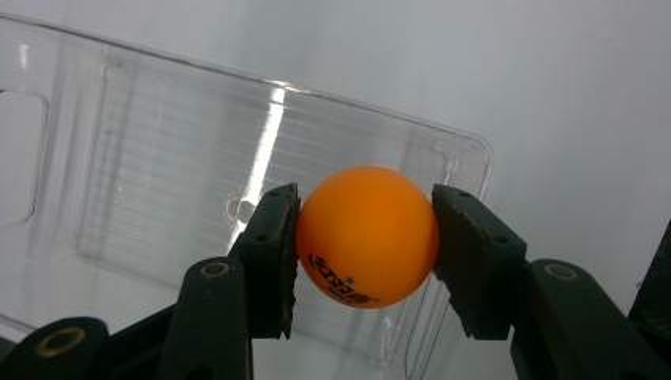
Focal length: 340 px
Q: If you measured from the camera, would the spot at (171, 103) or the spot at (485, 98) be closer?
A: spot at (485, 98)
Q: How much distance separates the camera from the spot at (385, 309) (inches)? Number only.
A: 9.2
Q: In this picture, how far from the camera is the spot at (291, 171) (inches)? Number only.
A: 9.2
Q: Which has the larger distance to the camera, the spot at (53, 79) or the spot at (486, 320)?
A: spot at (53, 79)
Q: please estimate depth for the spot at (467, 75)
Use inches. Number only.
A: 8.2
